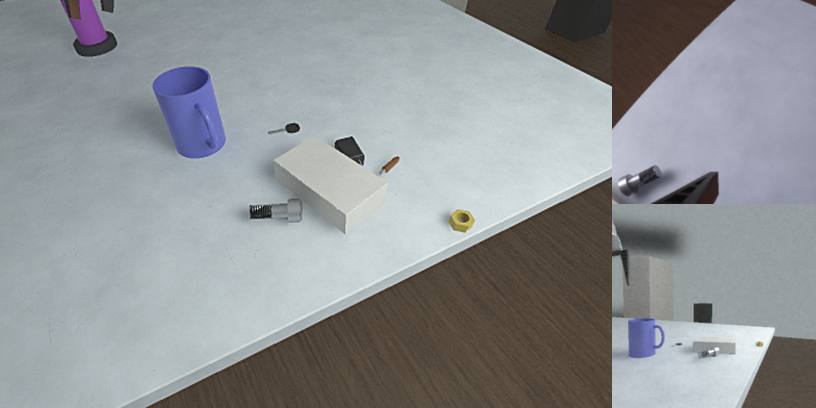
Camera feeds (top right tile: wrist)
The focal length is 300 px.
Q: The bolt seen at (638, 181) vs the spot at (785, 8): is the first one nearer the camera? Answer in JSON.
A: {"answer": true}
Q: Would you say the spot at (789, 202) lies more than 20 cm from where the camera is? Answer in JSON.
A: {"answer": true}
Q: distance from camera to the spot at (743, 41), in cm? Answer in JSON.
A: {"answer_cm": 50.3}
Q: Is the spot at (754, 61) located more distant from the camera compared to the spot at (686, 54)? Answer in JSON.
A: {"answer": false}
Q: Hey, which is nearer the camera, the spot at (737, 130) or the spot at (641, 97)? Answer in JSON.
A: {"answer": "spot at (737, 130)"}
Q: Find the real distance, not the image one, between the bolt seen at (638, 181) and the spot at (785, 8). Report lengths in cm. Answer in JSON.
A: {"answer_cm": 38.0}
